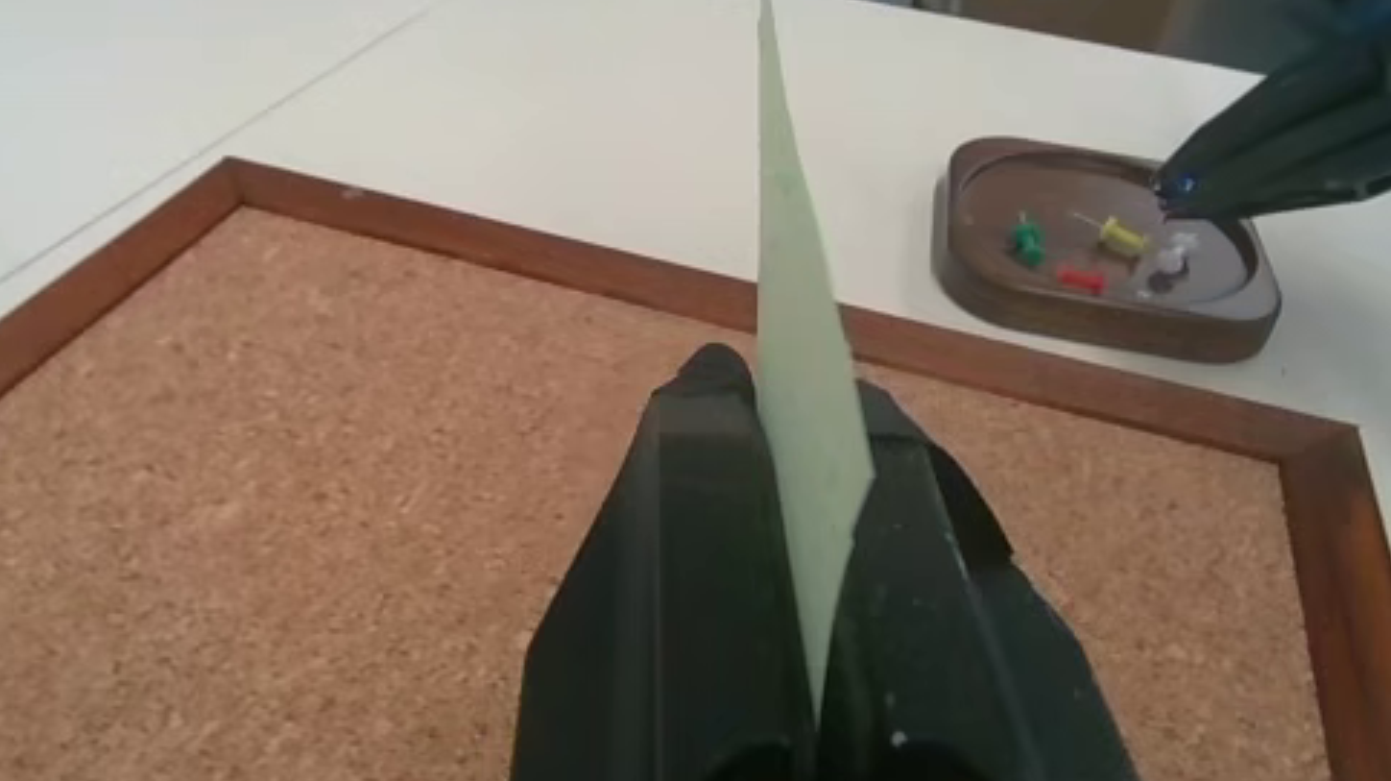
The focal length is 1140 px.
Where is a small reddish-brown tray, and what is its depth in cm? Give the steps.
Location: (1090, 309)
Edges: (935, 219), (1275, 281)
Span in pixels = √((1275 − 935)² + (281 − 219)²) = 346 px
Physical span ≈ 9.1 cm
Distance from the camera = focal length × physical span / span in pixels = 1140 × 9.1 / 346 = 30.0 cm
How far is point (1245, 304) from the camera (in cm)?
29.1
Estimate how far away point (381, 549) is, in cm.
20.8
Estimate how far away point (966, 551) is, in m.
0.068
